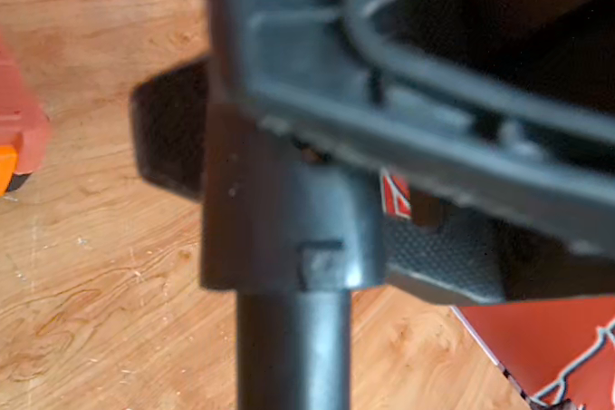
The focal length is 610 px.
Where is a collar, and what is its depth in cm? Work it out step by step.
Pixel: (290, 219)
Edge pixels: (203, 195), (380, 200)
Span in pixels = √((380 - 203)² + (200 - 195)²) = 177 px
Physical span ≈ 2.2 cm
Depth = focal length × physical span / span in pixels = 610 × 2.2 / 177 = 7.6 cm
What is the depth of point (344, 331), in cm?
8.0
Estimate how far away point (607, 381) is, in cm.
69.5
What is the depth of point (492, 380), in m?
0.64
